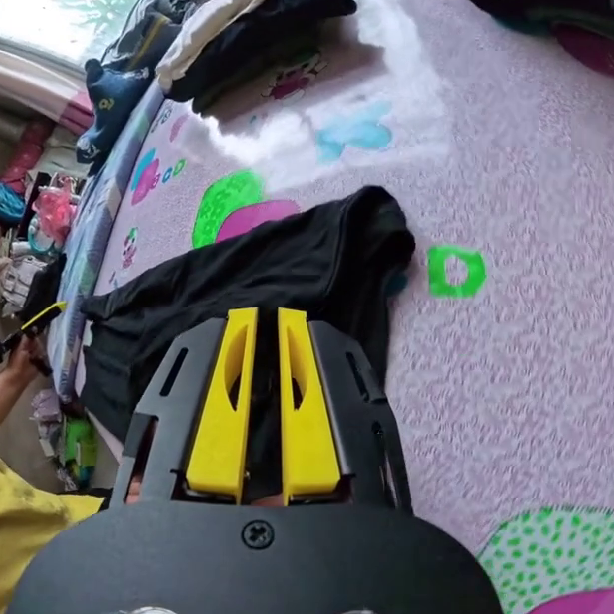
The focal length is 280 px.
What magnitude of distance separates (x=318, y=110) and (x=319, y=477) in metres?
0.365

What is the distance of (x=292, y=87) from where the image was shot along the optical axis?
1.106ft

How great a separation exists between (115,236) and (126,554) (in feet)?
2.717

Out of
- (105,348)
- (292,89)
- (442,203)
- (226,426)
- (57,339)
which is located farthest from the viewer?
(57,339)

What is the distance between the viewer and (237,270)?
0.941 feet

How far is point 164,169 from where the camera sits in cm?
53.6

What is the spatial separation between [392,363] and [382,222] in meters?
0.102

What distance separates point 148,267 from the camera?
46.3cm

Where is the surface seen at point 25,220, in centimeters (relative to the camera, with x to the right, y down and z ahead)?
(-166.9, -56.4, 109.9)

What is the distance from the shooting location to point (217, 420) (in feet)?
0.226

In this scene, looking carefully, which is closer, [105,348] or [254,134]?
[254,134]

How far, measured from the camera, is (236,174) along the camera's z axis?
36.1 centimetres

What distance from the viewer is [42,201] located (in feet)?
3.215

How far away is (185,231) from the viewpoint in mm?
408

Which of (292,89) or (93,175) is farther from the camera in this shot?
(93,175)

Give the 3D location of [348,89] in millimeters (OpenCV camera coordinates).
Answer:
(60, -254, 279)

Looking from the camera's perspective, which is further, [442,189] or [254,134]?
[254,134]

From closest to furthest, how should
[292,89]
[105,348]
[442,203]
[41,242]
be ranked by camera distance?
[442,203] < [292,89] < [105,348] < [41,242]

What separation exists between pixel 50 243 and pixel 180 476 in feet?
6.225

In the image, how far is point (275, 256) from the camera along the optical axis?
26.9 centimetres

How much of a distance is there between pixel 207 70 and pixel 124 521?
572 mm

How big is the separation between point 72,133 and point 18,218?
0.823m

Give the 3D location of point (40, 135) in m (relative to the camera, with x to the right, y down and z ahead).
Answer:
(-2.097, -1.485, 1.367)
